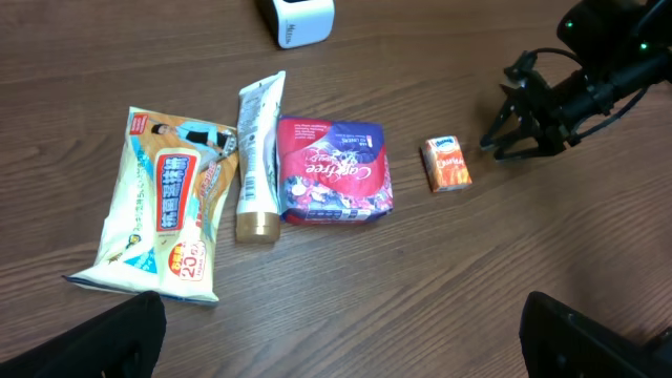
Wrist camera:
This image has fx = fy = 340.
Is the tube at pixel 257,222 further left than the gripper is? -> yes
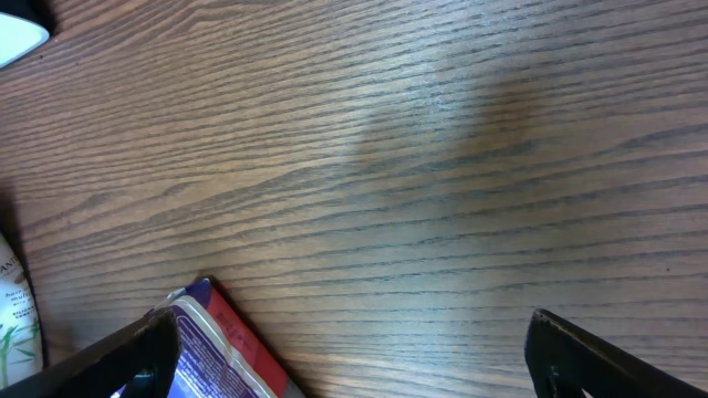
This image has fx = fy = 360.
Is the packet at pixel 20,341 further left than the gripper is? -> yes
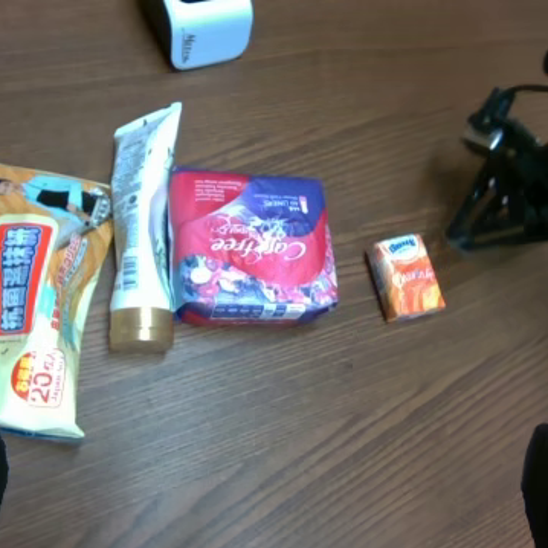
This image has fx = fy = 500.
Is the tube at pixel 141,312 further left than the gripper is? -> yes
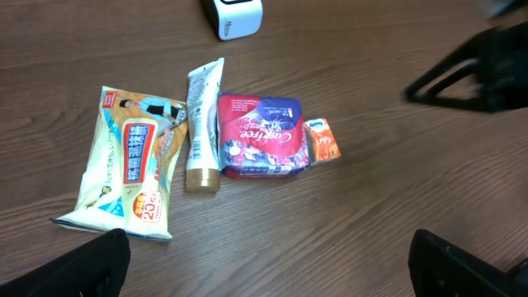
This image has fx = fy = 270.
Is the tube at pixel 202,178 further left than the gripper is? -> yes
